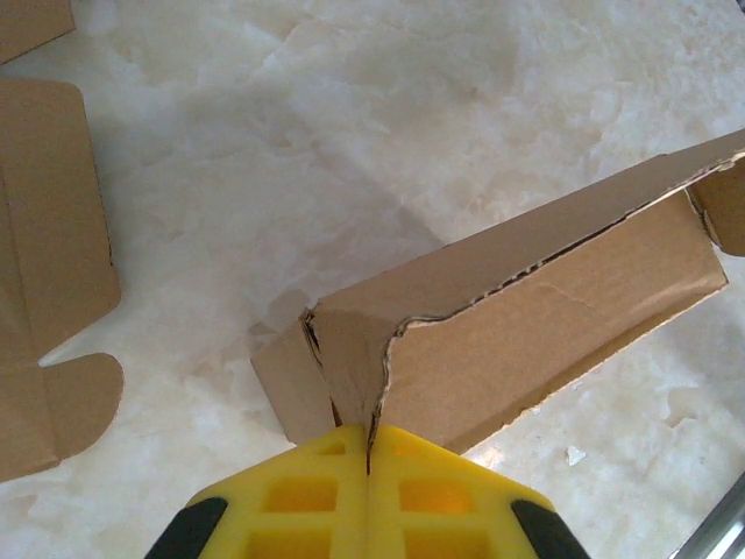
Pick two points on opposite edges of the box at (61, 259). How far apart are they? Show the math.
True size ≈ 18.5 cm
Edges: (61, 84), (61, 459)
Size in the image = 459 − 84 = 375 px
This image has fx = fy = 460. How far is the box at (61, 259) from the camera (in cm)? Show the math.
Distance = focal length × true size / size in the image = 460 × 18.5 / 375 = 22.7 cm
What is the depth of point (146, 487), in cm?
22.5
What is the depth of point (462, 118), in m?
0.334
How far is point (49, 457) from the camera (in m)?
0.213
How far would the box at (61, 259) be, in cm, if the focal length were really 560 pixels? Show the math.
Distance = focal length × true size / size in the image = 560 × 18.5 / 375 = 27.6 cm
